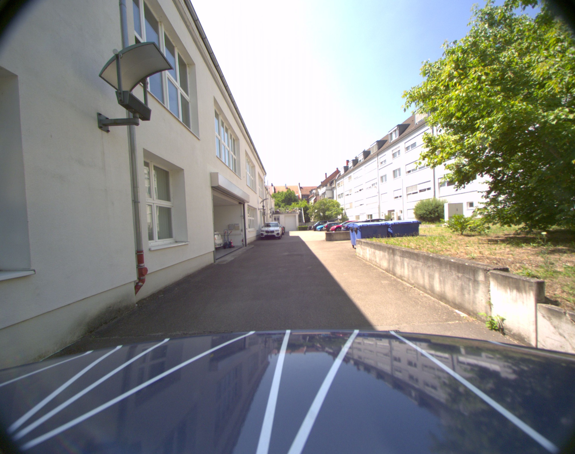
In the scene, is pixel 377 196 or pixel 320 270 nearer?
pixel 320 270

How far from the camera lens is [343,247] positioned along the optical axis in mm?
12317

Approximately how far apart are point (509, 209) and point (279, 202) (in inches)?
2599

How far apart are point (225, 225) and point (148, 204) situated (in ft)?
30.9

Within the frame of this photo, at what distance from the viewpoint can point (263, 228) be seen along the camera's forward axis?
20.0 meters

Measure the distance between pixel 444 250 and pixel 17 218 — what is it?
7649 millimetres

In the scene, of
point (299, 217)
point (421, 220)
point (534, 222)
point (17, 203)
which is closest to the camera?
point (17, 203)

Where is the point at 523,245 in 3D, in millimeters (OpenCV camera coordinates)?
(6016, 414, 5168)

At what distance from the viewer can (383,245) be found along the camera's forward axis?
22.4 ft

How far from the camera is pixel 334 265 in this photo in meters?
7.46

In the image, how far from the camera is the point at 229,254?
11688 millimetres

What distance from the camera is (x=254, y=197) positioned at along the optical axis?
1876 centimetres

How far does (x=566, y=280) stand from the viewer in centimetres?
267

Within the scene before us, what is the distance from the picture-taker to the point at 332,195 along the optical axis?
58095 mm

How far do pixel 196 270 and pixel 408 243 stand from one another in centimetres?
739

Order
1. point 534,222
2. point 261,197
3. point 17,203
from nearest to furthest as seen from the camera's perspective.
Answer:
point 17,203, point 534,222, point 261,197

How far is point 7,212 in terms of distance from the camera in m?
2.28

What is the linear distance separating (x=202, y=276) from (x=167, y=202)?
261cm

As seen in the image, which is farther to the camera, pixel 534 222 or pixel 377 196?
pixel 377 196

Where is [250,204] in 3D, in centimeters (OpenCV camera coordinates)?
(-318, -206, 1697)

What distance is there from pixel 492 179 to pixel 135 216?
29.5 feet

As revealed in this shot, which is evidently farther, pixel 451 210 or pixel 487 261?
pixel 451 210

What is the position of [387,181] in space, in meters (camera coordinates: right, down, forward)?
(15.76, -7.60, 32.08)
